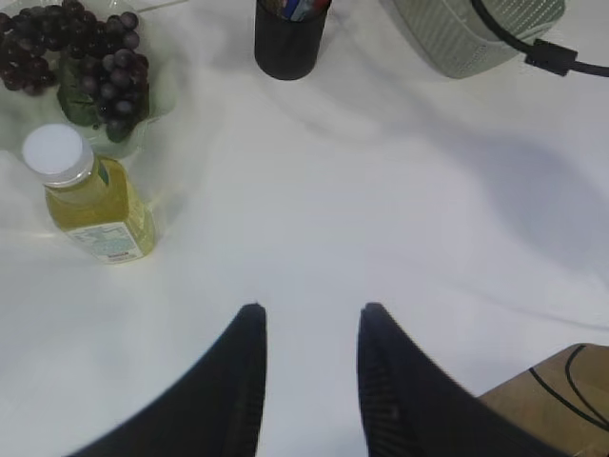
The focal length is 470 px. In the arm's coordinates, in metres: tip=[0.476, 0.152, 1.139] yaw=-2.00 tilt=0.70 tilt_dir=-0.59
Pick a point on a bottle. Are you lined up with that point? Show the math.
Bottle: at (93, 204)
Going straight down, the gripper lands at: (257, 362)
Offset right in the image: about -0.134 m
Offset up in the image: about 0.111 m
Image right, in the arm's axes = (cos(yaw), sin(yaw)) = (cos(-2.00), sin(-2.00)) = (-0.416, -0.909)
Image up, in the arm's axes = (-sin(yaw), cos(yaw)) = (0.909, -0.416)
Move = offset right * image right + offset up * image up = -0.134 * (-0.416, -0.909) + 0.111 * (0.909, -0.416) = (0.157, 0.076) m
Goal = tip + move = (0.476, 0.152) + (0.157, 0.076) = (0.633, 0.228) m
Length of the move = sqrt(0.157^2 + 0.076^2) = 0.174 m
Lined up (within 0.02 m)? 0.174 >= 0.02, so no
